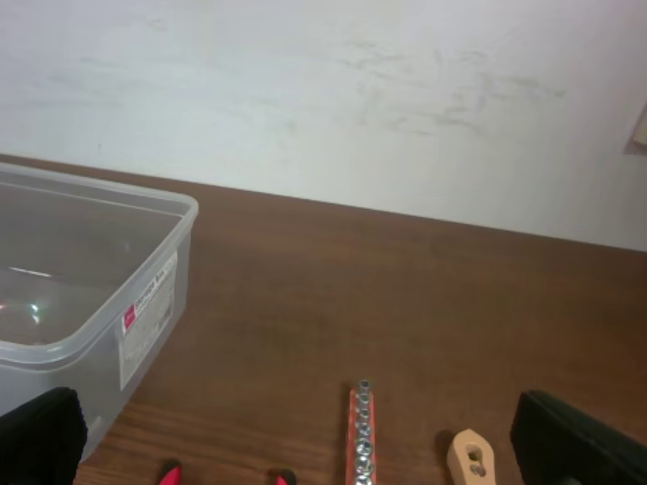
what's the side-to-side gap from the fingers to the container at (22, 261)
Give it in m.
That's 0.251 m left.
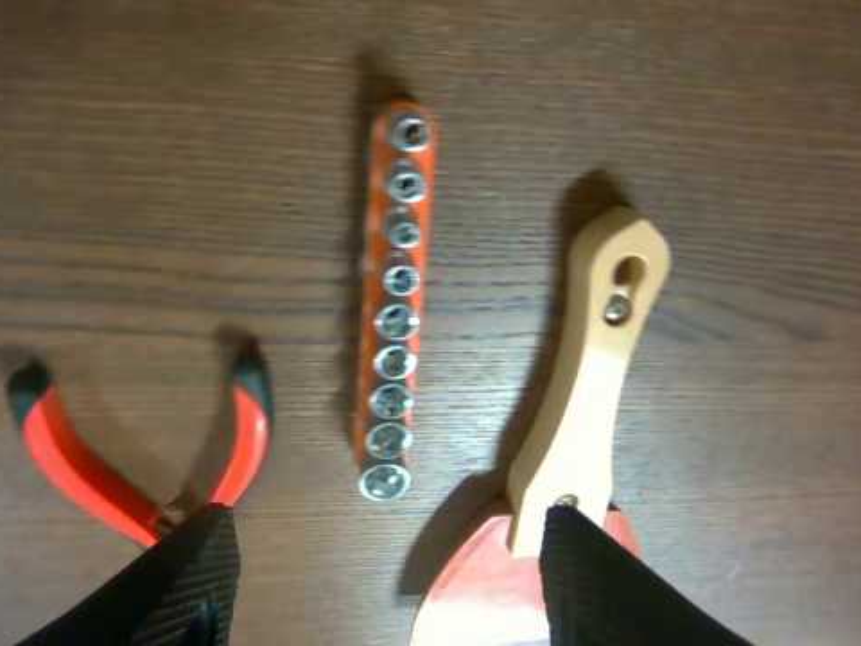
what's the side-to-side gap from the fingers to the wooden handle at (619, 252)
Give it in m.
That's 0.068 m right.
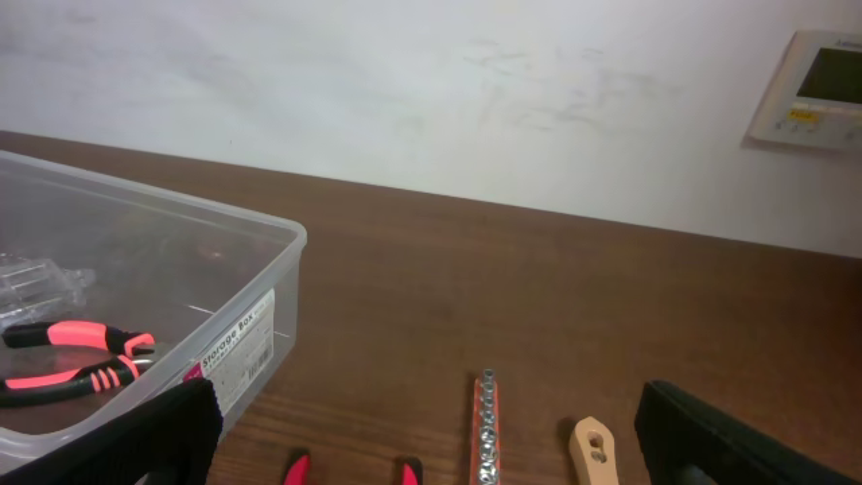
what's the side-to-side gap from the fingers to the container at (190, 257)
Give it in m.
That's 0.188 m left.
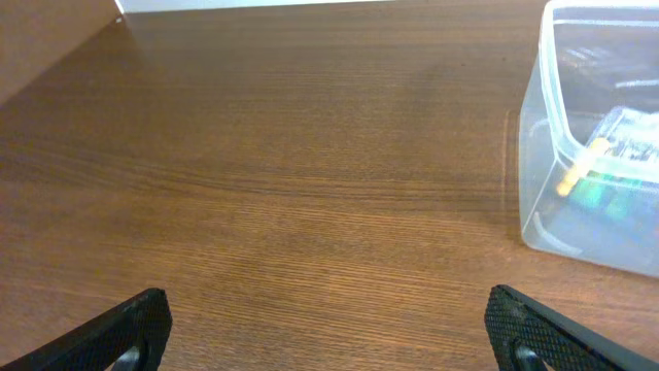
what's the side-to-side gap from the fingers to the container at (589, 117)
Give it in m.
That's 0.243 m right.
